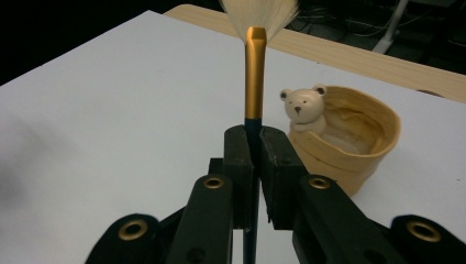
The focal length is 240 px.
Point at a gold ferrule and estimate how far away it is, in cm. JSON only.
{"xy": [256, 35], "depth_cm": 8.2}
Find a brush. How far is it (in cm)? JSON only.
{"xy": [259, 17], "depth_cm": 8.2}
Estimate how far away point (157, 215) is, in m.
0.23
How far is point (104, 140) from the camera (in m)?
0.29
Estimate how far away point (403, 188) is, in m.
0.22
